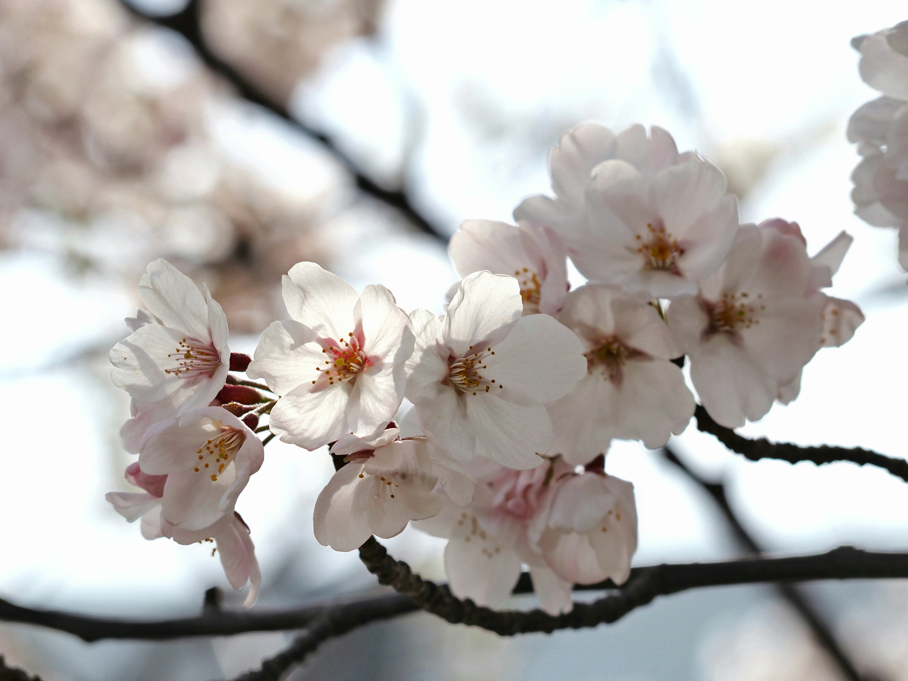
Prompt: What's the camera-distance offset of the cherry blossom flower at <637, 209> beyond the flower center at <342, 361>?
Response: 26 millimeters

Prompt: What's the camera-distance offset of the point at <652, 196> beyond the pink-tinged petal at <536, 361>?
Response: 25 millimeters

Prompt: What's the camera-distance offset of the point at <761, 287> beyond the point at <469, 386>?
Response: 27 millimeters

